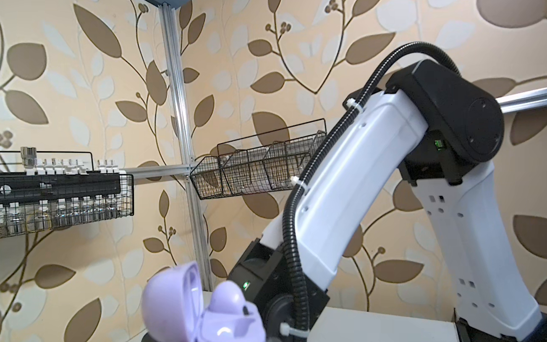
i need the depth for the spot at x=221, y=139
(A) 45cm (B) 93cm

(B) 93cm

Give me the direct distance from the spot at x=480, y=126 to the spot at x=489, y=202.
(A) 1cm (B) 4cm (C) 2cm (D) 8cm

(D) 8cm

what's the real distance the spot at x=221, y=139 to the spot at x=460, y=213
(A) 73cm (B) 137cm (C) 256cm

(A) 73cm

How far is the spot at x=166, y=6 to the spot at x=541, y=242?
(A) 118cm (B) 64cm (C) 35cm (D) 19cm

(A) 118cm

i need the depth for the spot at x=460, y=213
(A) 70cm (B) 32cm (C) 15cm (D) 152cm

(B) 32cm

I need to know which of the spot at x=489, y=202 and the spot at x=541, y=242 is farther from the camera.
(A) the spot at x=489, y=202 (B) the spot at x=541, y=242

(B) the spot at x=541, y=242

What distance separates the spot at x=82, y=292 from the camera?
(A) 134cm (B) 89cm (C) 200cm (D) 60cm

(D) 60cm

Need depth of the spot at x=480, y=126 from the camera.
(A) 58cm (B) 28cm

(B) 28cm

